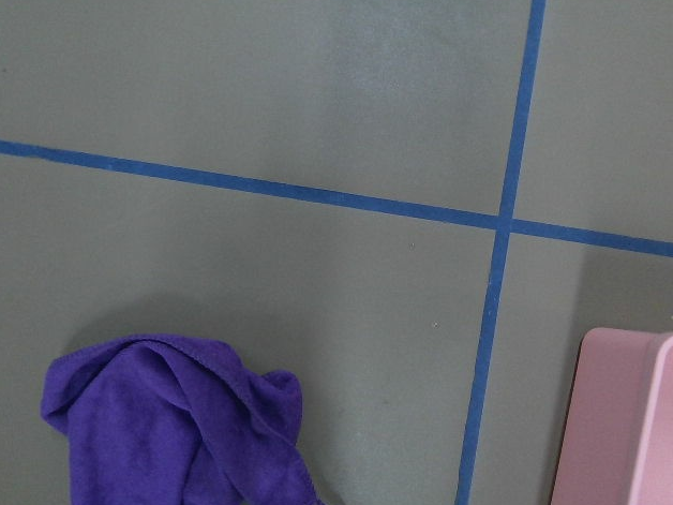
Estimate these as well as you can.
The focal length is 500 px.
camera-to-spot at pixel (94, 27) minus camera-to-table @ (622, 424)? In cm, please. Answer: 9.7 cm
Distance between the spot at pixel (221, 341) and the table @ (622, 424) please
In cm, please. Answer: 25.9 cm
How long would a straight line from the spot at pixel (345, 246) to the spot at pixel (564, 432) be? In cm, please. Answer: 20.3 cm
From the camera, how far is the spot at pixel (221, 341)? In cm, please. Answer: 36.2 cm
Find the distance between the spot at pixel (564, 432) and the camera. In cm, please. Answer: 34.9 cm
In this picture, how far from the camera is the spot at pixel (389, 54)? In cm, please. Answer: 35.9 cm
